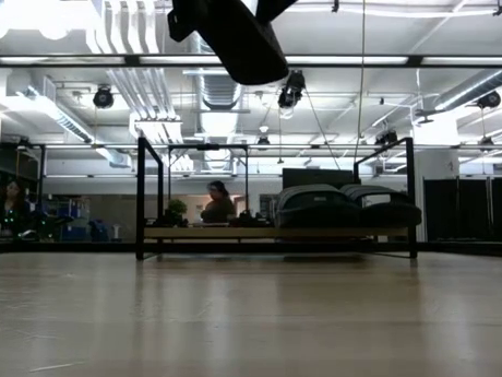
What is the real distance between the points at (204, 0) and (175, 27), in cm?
4.8
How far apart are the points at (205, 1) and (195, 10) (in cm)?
1.8
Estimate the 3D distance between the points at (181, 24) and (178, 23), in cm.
0.4
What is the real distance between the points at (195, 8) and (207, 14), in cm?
1.7
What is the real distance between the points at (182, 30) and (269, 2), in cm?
22.2
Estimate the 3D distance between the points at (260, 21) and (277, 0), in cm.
5.6
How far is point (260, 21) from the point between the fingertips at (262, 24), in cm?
1.6
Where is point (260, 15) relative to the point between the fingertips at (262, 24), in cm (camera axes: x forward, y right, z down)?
-2.1, -0.7, -0.5
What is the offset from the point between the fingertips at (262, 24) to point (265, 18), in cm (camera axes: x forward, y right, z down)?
-2.7, 0.2, 0.2
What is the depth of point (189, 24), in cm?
44.6
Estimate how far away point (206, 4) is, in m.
0.432
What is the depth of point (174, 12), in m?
0.449
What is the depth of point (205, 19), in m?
0.443
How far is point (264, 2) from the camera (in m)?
0.598
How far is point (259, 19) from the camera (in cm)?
62.3
